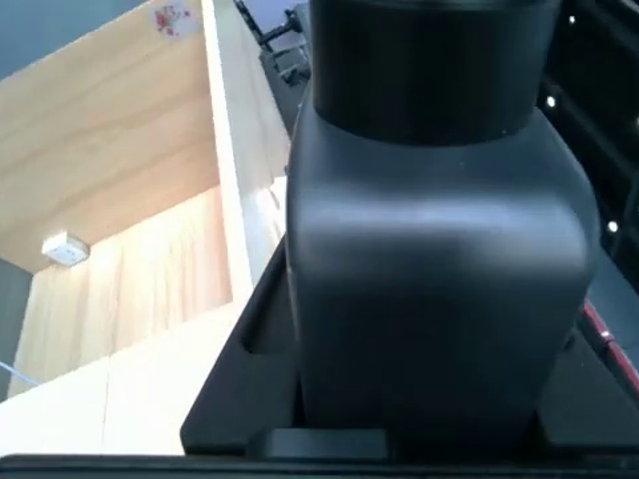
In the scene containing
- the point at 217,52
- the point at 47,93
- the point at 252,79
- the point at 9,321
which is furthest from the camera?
the point at 9,321

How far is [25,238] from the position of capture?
4.472ft

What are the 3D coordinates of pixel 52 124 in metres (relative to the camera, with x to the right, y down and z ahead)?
(-0.646, -0.280, 1.123)

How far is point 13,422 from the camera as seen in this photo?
1.495 ft

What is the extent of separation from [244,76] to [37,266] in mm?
1091

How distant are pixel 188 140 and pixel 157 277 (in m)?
0.419

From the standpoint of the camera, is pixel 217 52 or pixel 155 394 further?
pixel 217 52

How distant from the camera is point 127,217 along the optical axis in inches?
54.16

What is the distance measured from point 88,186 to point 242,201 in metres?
0.975

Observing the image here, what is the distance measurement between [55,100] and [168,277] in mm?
529

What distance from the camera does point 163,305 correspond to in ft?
4.148

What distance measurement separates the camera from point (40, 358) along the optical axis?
1.300 meters

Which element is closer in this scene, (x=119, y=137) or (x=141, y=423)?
(x=141, y=423)

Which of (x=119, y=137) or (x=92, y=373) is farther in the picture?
(x=119, y=137)

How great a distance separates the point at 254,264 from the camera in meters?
0.424

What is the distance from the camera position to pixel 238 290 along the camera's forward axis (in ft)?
1.286

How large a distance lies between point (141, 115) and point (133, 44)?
0.180 m

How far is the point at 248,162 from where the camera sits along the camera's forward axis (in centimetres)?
55.5

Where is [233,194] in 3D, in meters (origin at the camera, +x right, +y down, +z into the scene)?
(-0.089, -0.047, 0.470)

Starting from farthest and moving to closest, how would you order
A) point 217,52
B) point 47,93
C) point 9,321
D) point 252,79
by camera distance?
point 9,321
point 47,93
point 252,79
point 217,52

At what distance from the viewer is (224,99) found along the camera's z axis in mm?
576

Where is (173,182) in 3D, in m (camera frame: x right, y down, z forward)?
(-0.419, -0.164, 1.312)

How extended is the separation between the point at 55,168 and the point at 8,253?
37.5cm
